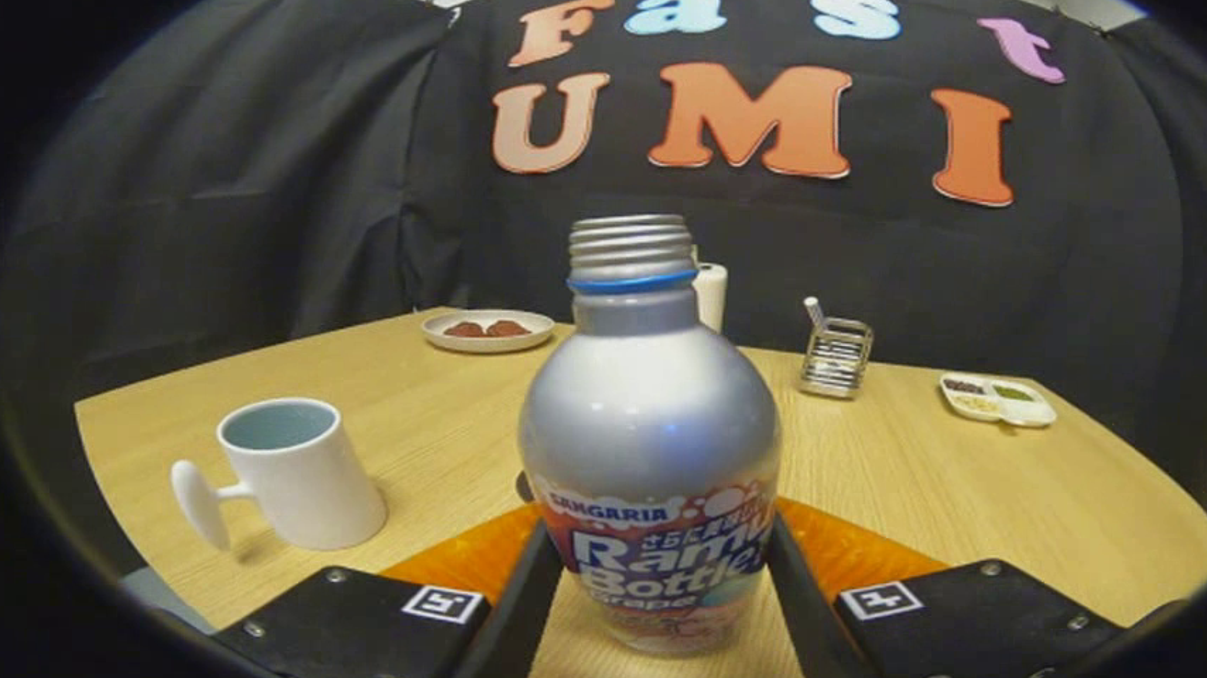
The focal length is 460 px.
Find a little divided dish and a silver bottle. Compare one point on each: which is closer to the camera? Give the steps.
Little divided dish: at (998, 399), depth ~ 50.1 cm
Silver bottle: at (649, 451), depth ~ 9.1 cm
Comparison: 9.1 < 50.1
Answer: silver bottle
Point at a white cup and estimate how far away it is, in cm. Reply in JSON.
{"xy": [298, 472], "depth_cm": 17.6}
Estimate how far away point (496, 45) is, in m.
0.858
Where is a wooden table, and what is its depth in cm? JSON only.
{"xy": [1005, 493], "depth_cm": 29.7}
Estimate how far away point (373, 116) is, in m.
0.768
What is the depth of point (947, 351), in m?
0.762
